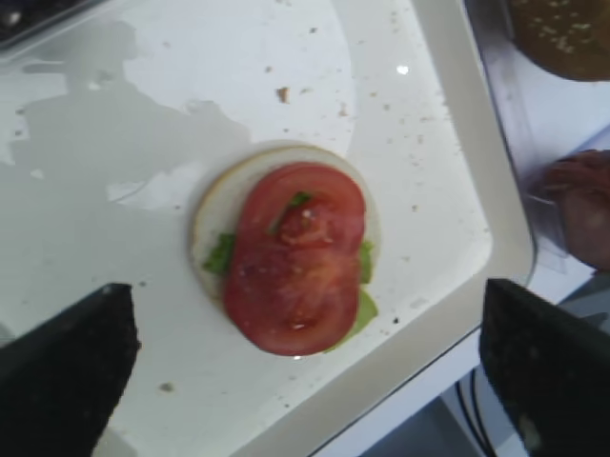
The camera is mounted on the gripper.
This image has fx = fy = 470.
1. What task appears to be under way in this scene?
A sandwich seems to be being assembled from layered ingredients.
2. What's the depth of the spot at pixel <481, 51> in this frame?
approximately 0.219 m
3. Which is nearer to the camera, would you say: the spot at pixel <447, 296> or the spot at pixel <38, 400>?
the spot at pixel <38, 400>
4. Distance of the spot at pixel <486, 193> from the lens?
approximately 0.268 m
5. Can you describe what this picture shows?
A close-up from above shows red tomato slices and bits of green lettuce stacked on a round, pale base on a crumb-flecked white tray, with dark gripper fingers at the lower corners.
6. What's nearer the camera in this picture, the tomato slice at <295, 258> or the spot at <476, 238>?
the tomato slice
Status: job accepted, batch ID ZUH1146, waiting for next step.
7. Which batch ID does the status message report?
The batch ID is ZUH1146.
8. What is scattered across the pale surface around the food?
Small brownish crumbs or specks
